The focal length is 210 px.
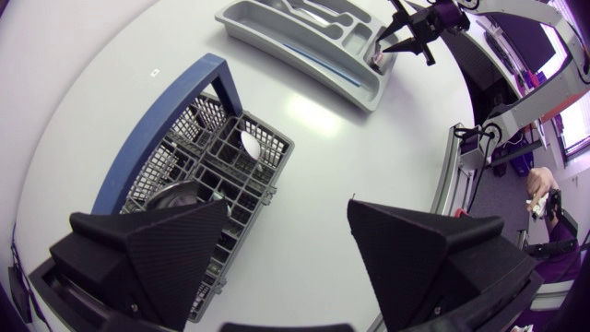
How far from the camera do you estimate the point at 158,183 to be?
0.576 ft

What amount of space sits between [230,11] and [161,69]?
0.187m

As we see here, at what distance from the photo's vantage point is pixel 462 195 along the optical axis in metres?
0.305

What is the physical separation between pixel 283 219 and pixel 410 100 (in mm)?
369

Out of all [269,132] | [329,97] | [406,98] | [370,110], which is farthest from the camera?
[406,98]

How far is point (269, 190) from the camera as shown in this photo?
0.189 m

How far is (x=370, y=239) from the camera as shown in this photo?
7.9cm

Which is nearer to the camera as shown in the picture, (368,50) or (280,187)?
(280,187)

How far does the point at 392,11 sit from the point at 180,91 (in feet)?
2.398

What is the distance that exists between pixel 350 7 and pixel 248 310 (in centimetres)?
67.3

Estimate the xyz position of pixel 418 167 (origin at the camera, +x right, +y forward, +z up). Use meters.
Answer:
(0.259, 0.353, -0.034)

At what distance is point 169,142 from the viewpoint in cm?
19.5

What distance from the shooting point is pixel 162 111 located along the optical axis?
100 millimetres

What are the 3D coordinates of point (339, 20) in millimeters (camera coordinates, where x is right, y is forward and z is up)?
(127, 418, 309)

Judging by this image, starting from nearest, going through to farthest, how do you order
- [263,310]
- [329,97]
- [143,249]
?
[143,249]
[263,310]
[329,97]

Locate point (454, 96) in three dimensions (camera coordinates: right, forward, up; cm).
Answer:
(48.3, 44.0, 15.5)

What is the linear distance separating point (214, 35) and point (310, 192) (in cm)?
37.8

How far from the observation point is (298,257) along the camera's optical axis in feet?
0.927

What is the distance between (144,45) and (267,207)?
0.460 metres

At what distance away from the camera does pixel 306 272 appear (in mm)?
277

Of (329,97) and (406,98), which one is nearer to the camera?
(329,97)

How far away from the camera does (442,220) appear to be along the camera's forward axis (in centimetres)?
5.0
